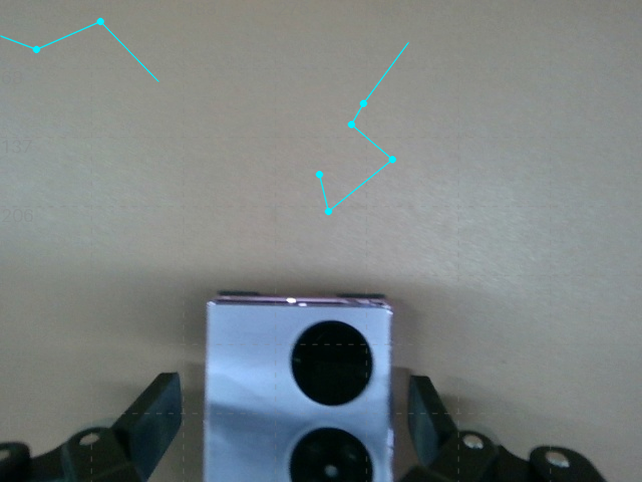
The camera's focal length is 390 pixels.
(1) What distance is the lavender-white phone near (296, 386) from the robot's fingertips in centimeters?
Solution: 1.9
